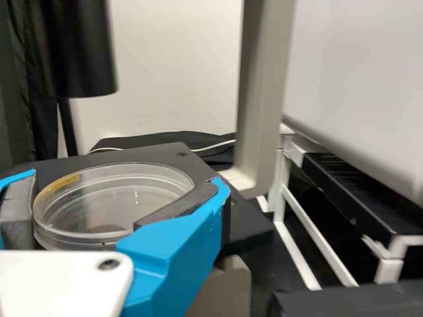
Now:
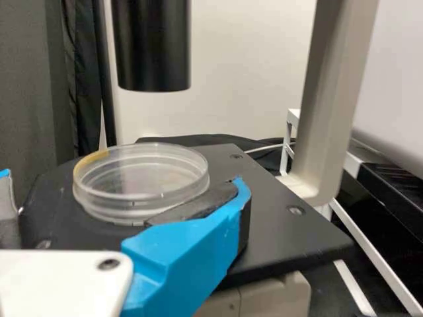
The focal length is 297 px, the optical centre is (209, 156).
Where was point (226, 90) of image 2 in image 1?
[185, 87]
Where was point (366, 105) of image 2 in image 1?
[305, 99]
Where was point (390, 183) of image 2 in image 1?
[327, 170]
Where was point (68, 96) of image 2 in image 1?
[21, 100]
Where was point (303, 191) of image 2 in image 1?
[242, 183]
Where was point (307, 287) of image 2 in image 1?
[246, 272]
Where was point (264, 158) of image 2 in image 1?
[226, 153]
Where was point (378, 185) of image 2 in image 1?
[317, 173]
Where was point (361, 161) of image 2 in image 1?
[304, 151]
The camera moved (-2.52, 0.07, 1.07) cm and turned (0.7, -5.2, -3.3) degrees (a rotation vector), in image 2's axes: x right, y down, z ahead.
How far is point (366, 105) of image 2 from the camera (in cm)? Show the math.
Same point in image 1: (305, 99)
Lens distortion: small
With the camera's turn undone = (305, 99) rotated by (-0.7, 5.2, 3.3) degrees = (339, 107)
Shift in x = 339 − 366 = -27 px
Pixels from centre = 339 − 209 = 130 px
Depth = (focal length × move right − pixels from centre × move ahead) / shift = (297 × (-2.52) − 130 × 1.07) / (-27) = (-748.44 − 139.1) / (-27) = -887.54 / (-27) = 32.9 cm
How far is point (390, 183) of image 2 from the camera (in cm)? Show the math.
Same point in image 1: (327, 170)
Lens distortion: small
With the camera's turn undone = (327, 170) rotated by (-0.7, 5.2, 3.3) degrees = (358, 182)
Shift in x = 358 − 390 = -32 px
Pixels from centre = 358 − 209 = 149 px
Depth = (focal length × move right − pixels from centre × move ahead) / shift = (297 × (-2.52) − 149 × 1.07) / (-32) = (-748.44 − 159.43) / (-32) = -907.87 / (-32) = 28.4 cm
